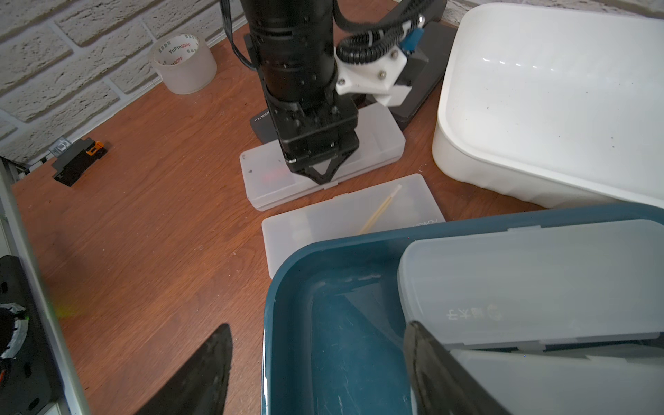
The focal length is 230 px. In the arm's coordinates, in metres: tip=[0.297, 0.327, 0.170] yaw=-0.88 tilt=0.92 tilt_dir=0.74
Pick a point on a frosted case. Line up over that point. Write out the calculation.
Frosted case: pixel (377, 144)
Where the gripper would land: (332, 330)
Error right in the image ≈ 0.062 m
Error up in the image ≈ 0.197 m
Image right, in the arm's axes = (cos(yaw), sin(yaw)) = (cos(-0.88), sin(-0.88)) = (0.637, -0.771)
Image up, in the arm's axes = (-sin(yaw), cos(yaw)) = (0.771, 0.637)
Move = error right × image right + error up × image up = 0.062 × (0.637, -0.771) + 0.197 × (0.771, 0.637) = (0.191, 0.078) m
Target = tip + move = (0.297, 0.327) + (0.191, 0.078) = (0.488, 0.405) m
Length of the move = √(0.191² + 0.078²) = 0.206 m
Already lined up (within 0.02 m)? 0.206 ≥ 0.02, so no
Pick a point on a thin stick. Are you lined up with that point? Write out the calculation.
Thin stick: pixel (380, 212)
Where the gripper would land: (332, 330)
Error right in the image ≈ 0.059 m
Error up in the image ≈ 0.116 m
Image right, in the arm's axes = (cos(yaw), sin(yaw)) = (cos(-0.88), sin(-0.88)) = (0.637, -0.771)
Image up, in the arm's axes = (-sin(yaw), cos(yaw)) = (0.771, 0.637)
Move = error right × image right + error up × image up = 0.059 × (0.637, -0.771) + 0.116 × (0.771, 0.637) = (0.127, 0.028) m
Target = tip + move = (0.297, 0.327) + (0.127, 0.028) = (0.424, 0.355) m
Length of the move = √(0.127² + 0.028²) = 0.130 m
Lined up (within 0.02 m)? 0.130 ≥ 0.02, so no
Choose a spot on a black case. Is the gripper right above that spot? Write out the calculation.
Black case: pixel (263, 124)
Where the gripper would land: (332, 330)
Error right in the image ≈ -0.097 m
Error up in the image ≈ 0.251 m
Image right, in the arm's axes = (cos(yaw), sin(yaw)) = (cos(-0.88), sin(-0.88)) = (0.637, -0.771)
Image up, in the arm's axes = (-sin(yaw), cos(yaw)) = (0.771, 0.637)
Move = error right × image right + error up × image up = -0.097 × (0.637, -0.771) + 0.251 × (0.771, 0.637) = (0.132, 0.235) m
Target = tip + move = (0.297, 0.327) + (0.132, 0.235) = (0.429, 0.562) m
Length of the move = √(0.132² + 0.235²) = 0.270 m
Lined up (within 0.02 m)? 0.270 ≥ 0.02, so no
